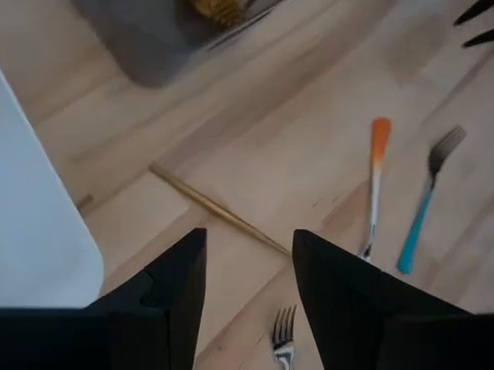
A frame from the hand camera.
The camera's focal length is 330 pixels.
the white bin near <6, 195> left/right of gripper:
Left.
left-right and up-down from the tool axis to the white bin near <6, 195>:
5.9 inches to the left, then 0.8 inches down.
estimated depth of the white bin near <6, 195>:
8.3 inches.
